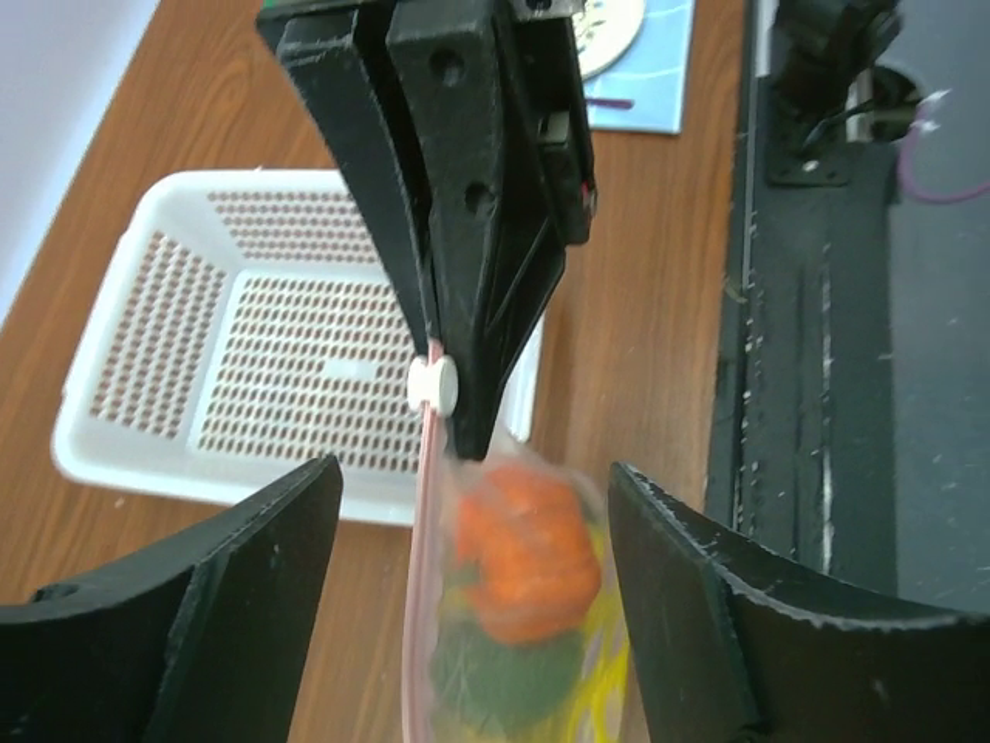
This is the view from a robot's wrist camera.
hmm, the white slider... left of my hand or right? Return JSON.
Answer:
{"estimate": "left"}
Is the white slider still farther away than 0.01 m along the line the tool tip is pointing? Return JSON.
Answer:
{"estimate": true}
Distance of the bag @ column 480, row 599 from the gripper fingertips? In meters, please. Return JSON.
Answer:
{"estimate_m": 0.062}
